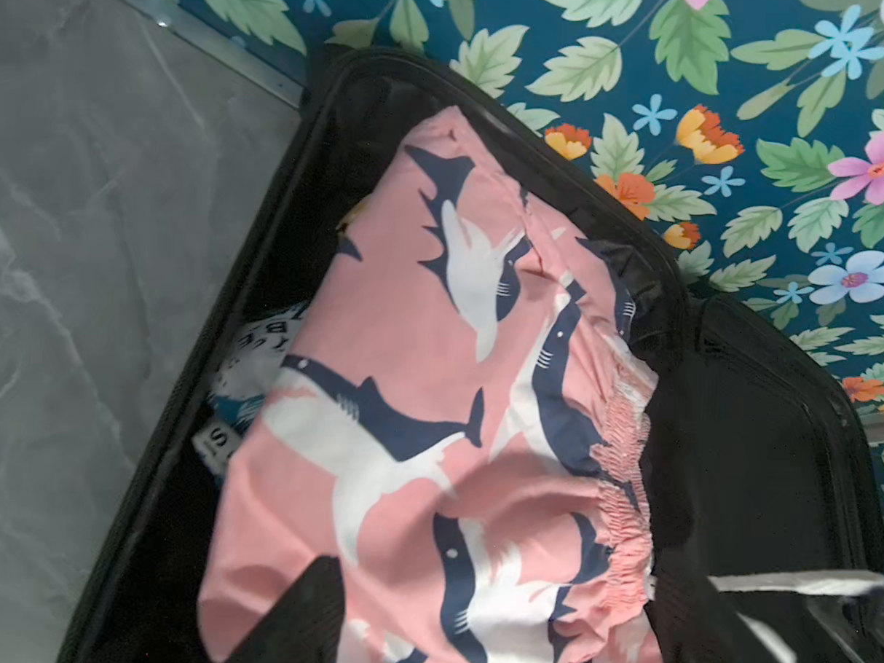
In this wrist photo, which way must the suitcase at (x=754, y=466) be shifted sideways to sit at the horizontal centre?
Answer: left
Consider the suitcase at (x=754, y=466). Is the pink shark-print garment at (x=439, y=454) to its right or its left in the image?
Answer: left
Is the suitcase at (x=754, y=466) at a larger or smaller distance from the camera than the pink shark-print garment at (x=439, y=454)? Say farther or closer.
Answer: farther
